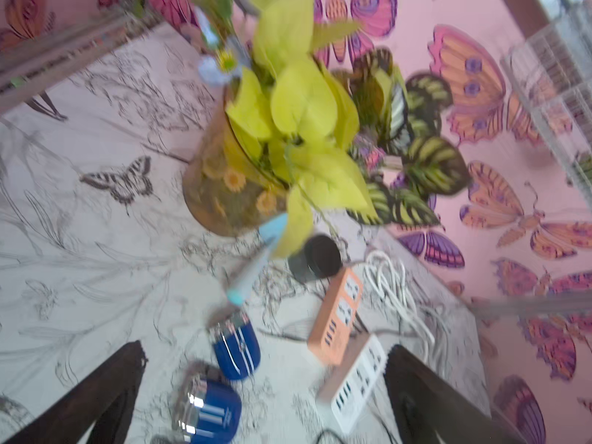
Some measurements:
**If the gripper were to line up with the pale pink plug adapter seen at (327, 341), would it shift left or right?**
Right

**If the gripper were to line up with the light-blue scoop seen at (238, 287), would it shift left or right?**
Left

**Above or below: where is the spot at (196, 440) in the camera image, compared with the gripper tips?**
Below

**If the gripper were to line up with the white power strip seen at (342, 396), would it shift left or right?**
Right

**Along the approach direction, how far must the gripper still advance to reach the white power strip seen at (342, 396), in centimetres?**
Roughly 15.1 centimetres

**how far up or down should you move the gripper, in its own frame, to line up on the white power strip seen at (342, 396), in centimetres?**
Down 29.4 centimetres

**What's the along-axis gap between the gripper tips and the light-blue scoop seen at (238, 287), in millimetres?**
Roughly 207 millimetres

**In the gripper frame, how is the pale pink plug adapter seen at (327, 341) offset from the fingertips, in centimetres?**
Right 9.6 centimetres, down 24.4 centimetres and forward 19.9 centimetres

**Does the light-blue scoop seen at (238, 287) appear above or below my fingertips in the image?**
Above

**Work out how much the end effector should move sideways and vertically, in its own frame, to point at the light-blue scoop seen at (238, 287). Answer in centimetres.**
Left 3.7 centimetres and down 15.0 centimetres

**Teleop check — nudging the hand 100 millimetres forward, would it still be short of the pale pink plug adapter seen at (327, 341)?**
Yep

